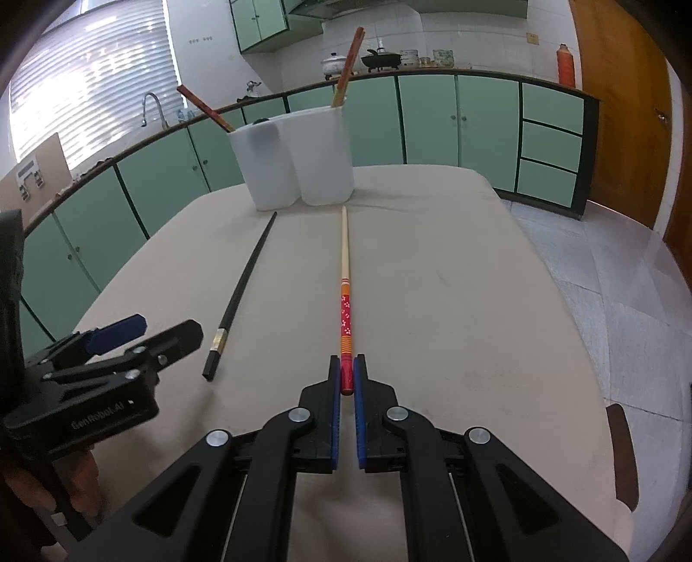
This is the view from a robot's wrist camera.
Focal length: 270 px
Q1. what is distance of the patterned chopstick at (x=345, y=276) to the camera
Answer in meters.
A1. 0.200 m.

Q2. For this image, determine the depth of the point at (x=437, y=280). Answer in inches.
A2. 7.5 in.

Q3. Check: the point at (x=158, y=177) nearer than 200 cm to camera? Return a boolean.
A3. True

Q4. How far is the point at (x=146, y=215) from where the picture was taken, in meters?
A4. 1.147 m.

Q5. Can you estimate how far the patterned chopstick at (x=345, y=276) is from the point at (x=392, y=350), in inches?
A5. 2.8 in.

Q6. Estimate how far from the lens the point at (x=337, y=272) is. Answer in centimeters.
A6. 21.6 cm.

